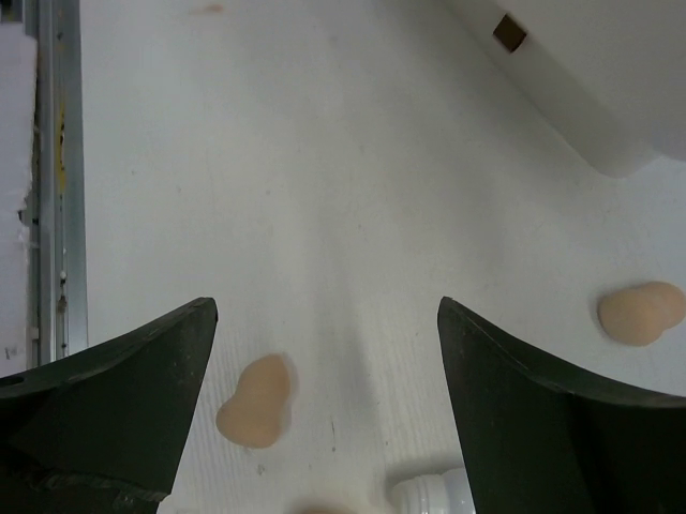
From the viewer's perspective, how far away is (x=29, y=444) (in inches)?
2.45

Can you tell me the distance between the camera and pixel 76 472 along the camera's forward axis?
0.074 metres

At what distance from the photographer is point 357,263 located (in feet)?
0.985

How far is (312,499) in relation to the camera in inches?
10.39

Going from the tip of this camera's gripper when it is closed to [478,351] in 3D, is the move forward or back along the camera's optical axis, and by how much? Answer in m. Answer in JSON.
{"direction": "back", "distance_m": 0.041}

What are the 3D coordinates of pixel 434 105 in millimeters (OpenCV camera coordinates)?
(72, -126, 332)

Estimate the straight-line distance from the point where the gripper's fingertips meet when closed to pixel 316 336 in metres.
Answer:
0.142

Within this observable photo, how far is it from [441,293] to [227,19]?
28.1 centimetres

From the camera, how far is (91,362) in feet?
0.287

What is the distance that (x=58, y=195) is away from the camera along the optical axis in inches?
12.07

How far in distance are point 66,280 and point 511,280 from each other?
315mm

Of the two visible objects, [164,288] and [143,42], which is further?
[143,42]

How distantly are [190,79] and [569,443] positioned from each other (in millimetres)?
353

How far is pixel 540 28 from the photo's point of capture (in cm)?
17.1

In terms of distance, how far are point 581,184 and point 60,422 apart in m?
0.352

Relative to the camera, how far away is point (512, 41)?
31.7 cm

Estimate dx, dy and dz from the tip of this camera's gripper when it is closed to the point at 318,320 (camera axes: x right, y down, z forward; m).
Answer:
(-0.011, 0.023, 0.141)

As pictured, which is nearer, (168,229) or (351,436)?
(351,436)

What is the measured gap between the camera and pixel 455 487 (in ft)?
0.786

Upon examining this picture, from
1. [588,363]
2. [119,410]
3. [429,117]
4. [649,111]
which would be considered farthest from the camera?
[429,117]

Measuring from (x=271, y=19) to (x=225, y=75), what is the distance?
64 millimetres

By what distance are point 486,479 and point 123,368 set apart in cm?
8.9

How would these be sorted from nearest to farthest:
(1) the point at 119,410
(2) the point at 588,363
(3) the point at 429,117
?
(1) the point at 119,410 < (2) the point at 588,363 < (3) the point at 429,117

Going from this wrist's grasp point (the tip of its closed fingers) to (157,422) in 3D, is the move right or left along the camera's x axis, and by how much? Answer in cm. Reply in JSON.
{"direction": "left", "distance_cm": 4.1}

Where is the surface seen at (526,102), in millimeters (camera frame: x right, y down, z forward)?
(148, -130, 336)

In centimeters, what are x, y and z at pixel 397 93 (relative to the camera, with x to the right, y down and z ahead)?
(4.3, -13.5, 33.3)

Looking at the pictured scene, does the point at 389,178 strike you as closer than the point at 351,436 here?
No
